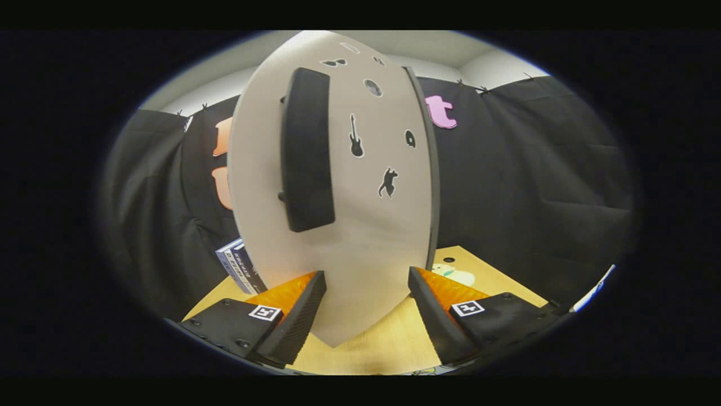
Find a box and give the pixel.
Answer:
(236, 271)

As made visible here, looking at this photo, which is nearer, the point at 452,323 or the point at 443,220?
the point at 452,323

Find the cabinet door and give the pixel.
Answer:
[360,225]

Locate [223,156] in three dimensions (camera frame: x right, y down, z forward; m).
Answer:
(-0.776, -0.342, 0.761)

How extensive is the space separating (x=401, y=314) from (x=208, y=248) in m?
1.15

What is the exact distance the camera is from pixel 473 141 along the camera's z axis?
0.89 meters

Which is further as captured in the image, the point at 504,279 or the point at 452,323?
the point at 504,279

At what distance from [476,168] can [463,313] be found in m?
1.10

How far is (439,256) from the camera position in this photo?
0.86 metres

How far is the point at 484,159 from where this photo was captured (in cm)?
90.8

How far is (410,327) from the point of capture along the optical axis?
39.3 centimetres

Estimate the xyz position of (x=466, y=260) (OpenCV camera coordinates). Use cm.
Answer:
(51.2, 29.0, 79.3)

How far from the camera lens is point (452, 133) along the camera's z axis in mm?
888

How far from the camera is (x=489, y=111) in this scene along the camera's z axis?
0.86 m

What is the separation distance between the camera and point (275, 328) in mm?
64

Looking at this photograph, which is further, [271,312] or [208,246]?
[208,246]

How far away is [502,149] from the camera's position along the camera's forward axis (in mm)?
885

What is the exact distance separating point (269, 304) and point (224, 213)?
3.387 feet

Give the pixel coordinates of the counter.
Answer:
[372, 349]

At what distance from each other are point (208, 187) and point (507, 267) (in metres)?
2.02

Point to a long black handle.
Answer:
(307, 149)
